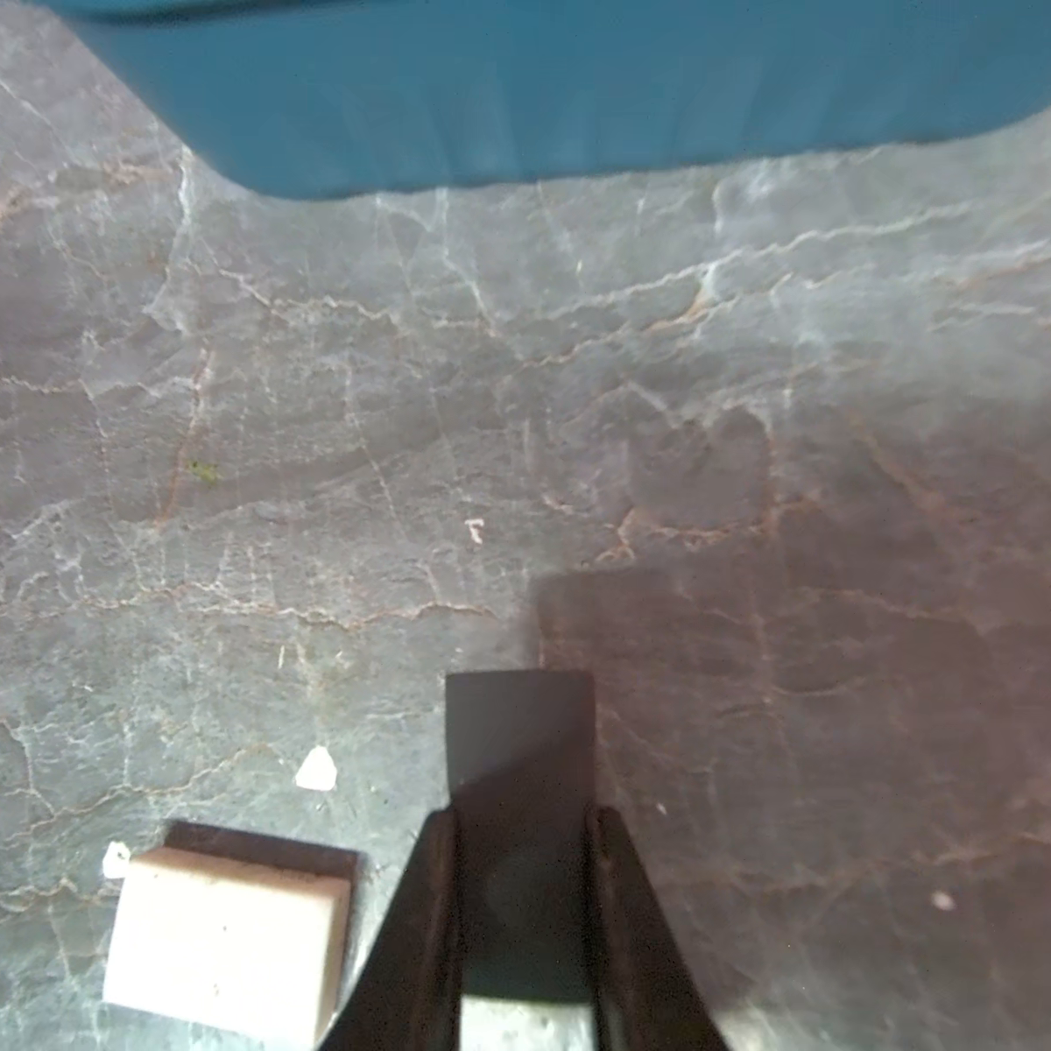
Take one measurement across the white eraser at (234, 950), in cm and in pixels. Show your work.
Actual span ~ 4.6 cm
Endpoints: (114, 929), (340, 970)
Apparent span = sqrt((340 - 114)**2 + (970 - 929)**2) = 230 px
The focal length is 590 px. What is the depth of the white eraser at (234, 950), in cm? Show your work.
Depth = focal length * actual span / apparent span = 590 * 4.6 / 230 = 11.8 cm
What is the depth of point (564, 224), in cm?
14.3
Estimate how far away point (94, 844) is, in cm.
13.0
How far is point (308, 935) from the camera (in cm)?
11.3
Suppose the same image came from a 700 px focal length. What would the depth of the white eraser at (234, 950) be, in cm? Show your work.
Depth = focal length * actual span / apparent span = 700 * 4.6 / 230 = 14.0 cm
